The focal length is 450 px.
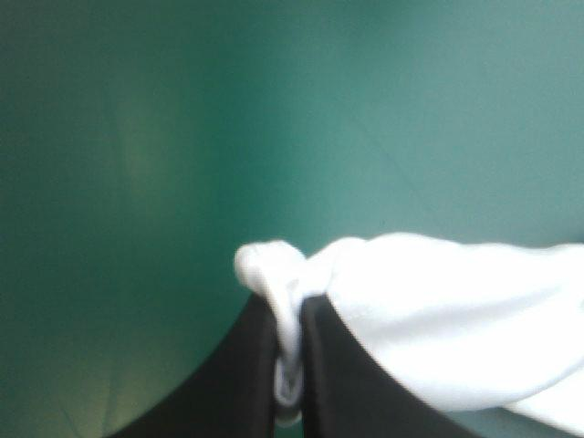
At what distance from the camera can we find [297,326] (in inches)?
4.01

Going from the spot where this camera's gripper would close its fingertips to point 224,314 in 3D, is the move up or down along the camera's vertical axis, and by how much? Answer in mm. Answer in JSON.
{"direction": "down", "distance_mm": 50}

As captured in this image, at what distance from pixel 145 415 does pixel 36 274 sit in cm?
31.5

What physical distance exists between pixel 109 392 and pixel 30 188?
168mm

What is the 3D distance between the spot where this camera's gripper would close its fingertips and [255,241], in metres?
0.208

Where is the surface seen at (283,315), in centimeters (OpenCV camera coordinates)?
(-0.1, 2.6, 10.0)

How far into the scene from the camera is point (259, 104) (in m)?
0.364

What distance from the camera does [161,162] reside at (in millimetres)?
354

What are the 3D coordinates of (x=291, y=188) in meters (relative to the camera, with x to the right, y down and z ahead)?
(0.002, -0.006, 0.339)

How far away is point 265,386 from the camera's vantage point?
74mm

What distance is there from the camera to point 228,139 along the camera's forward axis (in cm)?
35.6

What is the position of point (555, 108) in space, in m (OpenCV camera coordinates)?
(0.202, -0.067, 0.345)

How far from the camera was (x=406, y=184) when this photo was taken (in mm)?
334

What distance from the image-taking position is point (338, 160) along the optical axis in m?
0.344

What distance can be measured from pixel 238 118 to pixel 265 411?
312 millimetres

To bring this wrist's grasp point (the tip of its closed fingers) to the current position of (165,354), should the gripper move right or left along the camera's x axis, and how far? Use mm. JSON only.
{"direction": "left", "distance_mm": 84}

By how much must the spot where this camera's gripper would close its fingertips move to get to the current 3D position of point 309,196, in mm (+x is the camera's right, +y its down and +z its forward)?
(14, -32, 216)

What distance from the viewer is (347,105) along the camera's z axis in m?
0.358

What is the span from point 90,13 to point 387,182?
0.301m

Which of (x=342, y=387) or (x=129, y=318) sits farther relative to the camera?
(x=129, y=318)

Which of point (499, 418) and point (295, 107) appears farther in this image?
point (295, 107)

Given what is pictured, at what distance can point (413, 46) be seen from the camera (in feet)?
1.214

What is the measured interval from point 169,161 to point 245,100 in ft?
0.255

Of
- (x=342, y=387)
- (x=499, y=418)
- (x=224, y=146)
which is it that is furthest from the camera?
(x=224, y=146)

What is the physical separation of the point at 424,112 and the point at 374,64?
5.8 centimetres

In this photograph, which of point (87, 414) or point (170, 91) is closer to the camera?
point (87, 414)

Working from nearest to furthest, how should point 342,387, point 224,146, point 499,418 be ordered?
point 342,387 → point 499,418 → point 224,146
